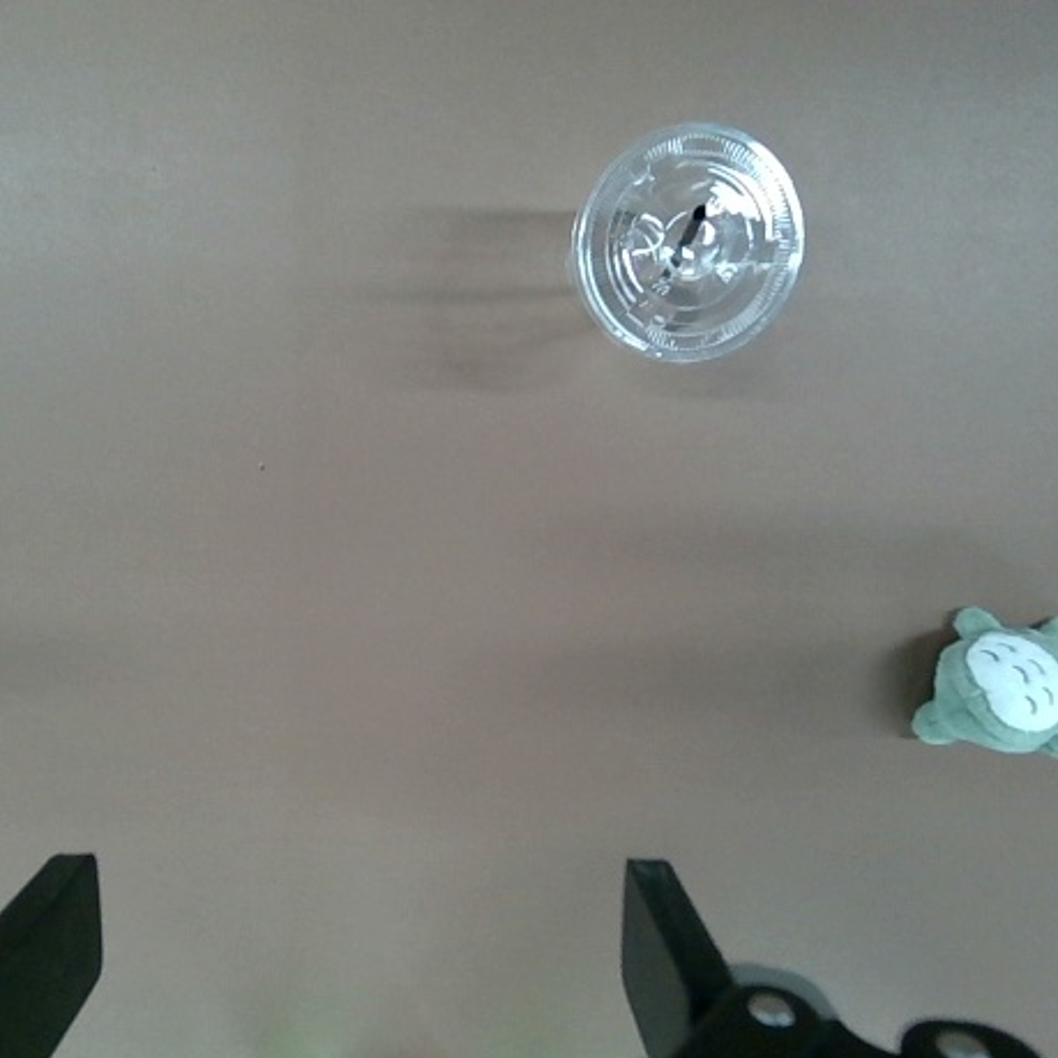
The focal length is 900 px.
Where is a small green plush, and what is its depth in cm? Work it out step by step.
Pixel: (1015, 692)
Edges: (1001, 750), (1018, 627)
Span in the image = √((1018 - 1001)² + (750 - 627)²) = 124 px
Real span ≈ 7.6 cm
Depth = focal length · real span / span in the image = 900 · 7.6 / 124 = 55.2 cm
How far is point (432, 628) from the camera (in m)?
0.577
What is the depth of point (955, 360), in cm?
53.9
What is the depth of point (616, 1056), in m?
0.673
